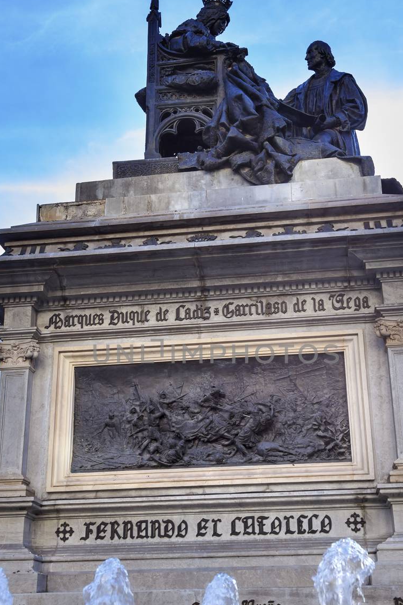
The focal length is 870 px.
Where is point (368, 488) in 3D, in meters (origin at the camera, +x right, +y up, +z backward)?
(1.78, -1.98, -9.14)

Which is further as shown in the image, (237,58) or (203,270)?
(237,58)

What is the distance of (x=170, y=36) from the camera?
13697 mm

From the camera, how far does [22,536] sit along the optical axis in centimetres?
928

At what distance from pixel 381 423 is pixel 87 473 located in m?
3.38

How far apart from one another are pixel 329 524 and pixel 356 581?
42.9 inches

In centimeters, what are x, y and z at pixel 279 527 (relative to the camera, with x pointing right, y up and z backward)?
(83, -240, -913)

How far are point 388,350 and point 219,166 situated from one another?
3575 mm

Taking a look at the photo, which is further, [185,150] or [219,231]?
[185,150]

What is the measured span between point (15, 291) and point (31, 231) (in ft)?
2.92

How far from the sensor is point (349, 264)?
1020 centimetres

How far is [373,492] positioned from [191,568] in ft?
6.84

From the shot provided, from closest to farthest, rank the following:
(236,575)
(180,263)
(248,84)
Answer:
1. (236,575)
2. (180,263)
3. (248,84)

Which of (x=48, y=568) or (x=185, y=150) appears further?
(x=185, y=150)

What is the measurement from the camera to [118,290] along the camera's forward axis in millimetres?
10603

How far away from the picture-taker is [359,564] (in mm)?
8311

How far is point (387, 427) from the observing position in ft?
31.0

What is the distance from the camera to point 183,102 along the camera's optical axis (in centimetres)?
1293

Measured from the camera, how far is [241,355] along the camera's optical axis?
1016 centimetres

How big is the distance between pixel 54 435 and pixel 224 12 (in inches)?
297

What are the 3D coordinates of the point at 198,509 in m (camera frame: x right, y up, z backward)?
(-0.03, -2.24, -9.32)

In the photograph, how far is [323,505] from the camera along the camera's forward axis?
915 centimetres

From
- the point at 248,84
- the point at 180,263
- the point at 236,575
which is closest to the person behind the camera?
the point at 236,575
